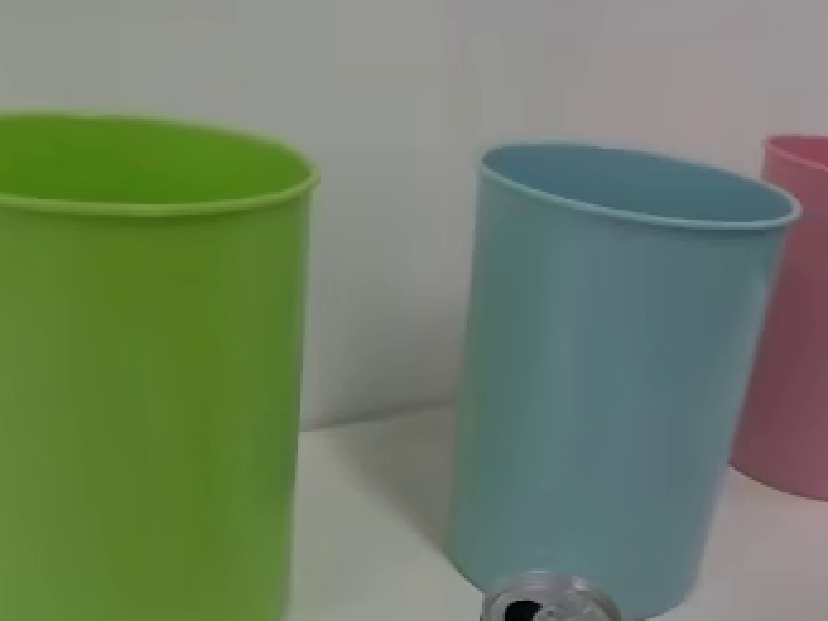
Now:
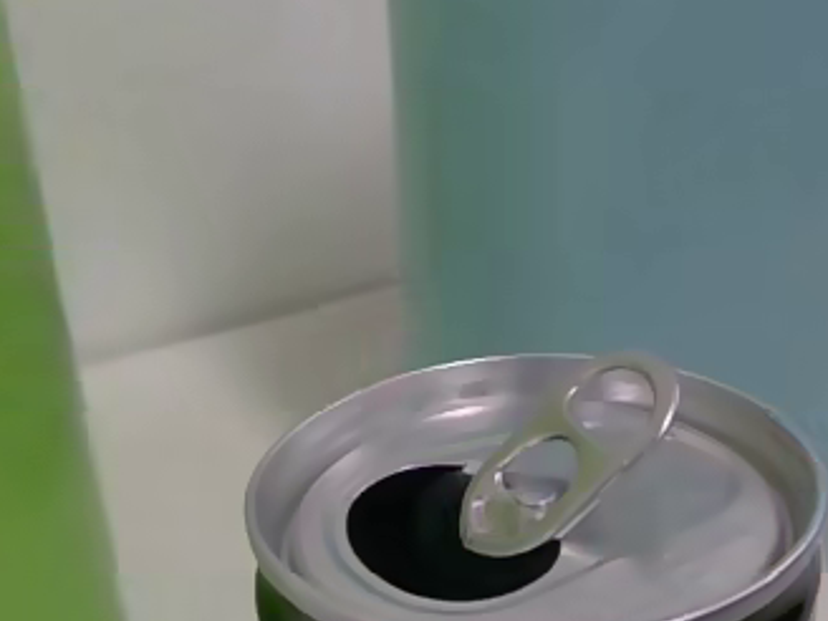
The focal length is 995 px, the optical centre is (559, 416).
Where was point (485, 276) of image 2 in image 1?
[503, 424]
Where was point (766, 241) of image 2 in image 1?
[638, 424]
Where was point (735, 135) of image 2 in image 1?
[624, 376]
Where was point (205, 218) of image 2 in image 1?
[336, 355]
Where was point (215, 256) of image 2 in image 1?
[338, 378]
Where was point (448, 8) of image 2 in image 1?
[500, 302]
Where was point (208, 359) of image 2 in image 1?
[325, 442]
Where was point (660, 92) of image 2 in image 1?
[590, 355]
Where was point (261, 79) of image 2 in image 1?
[382, 276]
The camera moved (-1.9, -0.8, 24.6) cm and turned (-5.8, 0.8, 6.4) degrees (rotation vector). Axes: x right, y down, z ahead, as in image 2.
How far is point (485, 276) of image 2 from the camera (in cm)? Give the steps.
Same point in image 1: (503, 424)
Lens distortion: small
With the camera's turn undone = (503, 424) rotated by (5.8, -0.8, -6.4) degrees = (484, 330)
Shift in y = 330 - 276 = 54 px
Pixels from centre = 330 - 416 = -86 px
Depth = (focal length × move down - pixels from centre × move ahead) / shift = (995 × (-0.8) - (-86) × 24.6) / 54 = (-796 - (-2115.6)) / 54 = 1319.6 / 54 = 24.4 cm
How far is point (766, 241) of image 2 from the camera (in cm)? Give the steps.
Same point in image 1: (638, 424)
Lens distortion: small
With the camera's turn undone = (638, 424) rotated by (5.8, -0.8, -6.4) degrees = (619, 315)
Shift in x = 619 - 766 = -147 px
Pixels from centre = 619 - 559 = 60 px
Depth = (focal length × move right - pixels from centre × move ahead) / shift = (995 × (-1.9) - 60 × 24.6) / (-147) = (-1890.5 - 1476) / (-147) = -3366.5 / (-147) = 22.9 cm
